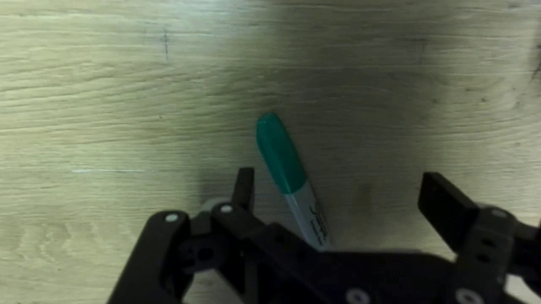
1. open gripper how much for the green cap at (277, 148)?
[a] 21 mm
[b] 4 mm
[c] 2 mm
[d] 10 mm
a
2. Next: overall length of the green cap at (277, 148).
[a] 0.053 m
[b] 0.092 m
a
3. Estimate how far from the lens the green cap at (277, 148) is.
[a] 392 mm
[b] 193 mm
b
